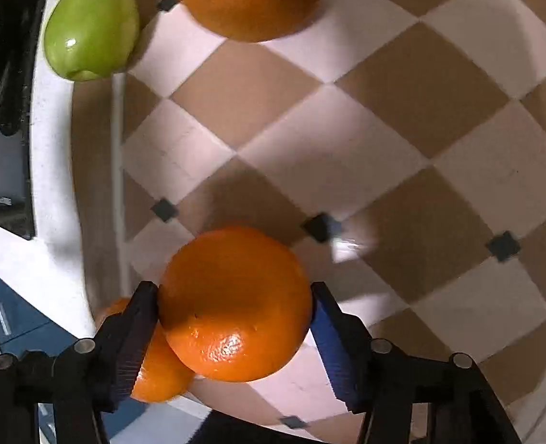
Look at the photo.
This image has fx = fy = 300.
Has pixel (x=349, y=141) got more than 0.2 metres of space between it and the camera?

No.

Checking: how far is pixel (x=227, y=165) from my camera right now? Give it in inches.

5.2 inches.

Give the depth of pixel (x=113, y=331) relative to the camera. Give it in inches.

3.1 inches.

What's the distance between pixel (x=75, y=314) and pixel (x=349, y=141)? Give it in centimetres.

25.5 centimetres.

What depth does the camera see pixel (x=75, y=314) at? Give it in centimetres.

21.2 centimetres.

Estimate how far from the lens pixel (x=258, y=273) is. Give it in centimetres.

9.7 centimetres.

